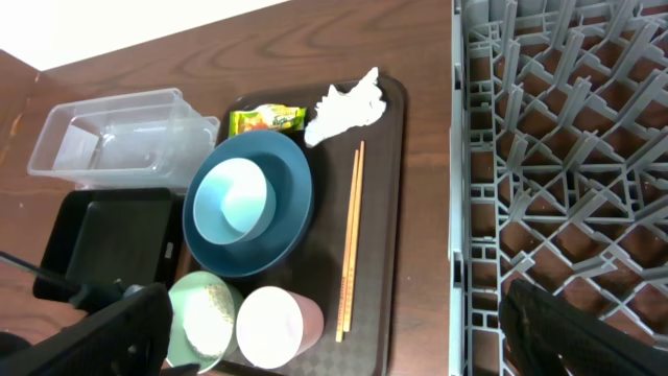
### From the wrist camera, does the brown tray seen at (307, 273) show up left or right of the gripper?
Left, no doubt.

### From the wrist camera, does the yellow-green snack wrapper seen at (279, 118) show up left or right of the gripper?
Left, no doubt.

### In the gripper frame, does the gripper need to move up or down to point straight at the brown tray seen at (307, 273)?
To aim directly at the brown tray seen at (307, 273), the end effector must shift, in its own frame, down.

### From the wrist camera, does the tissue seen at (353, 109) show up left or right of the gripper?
Right, no doubt.

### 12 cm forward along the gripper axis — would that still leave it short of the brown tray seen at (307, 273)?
yes

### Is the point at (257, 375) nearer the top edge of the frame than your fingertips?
No.

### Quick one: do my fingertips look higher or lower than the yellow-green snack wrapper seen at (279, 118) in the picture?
The fingertips are lower in the picture.

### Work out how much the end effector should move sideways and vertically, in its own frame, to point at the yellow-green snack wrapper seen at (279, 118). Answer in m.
The gripper should go 0.082 m left and 0.049 m down.

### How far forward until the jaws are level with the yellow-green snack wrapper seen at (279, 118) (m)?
Approx. 0.439 m.

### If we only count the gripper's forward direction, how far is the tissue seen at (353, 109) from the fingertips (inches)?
About 15.4 in.

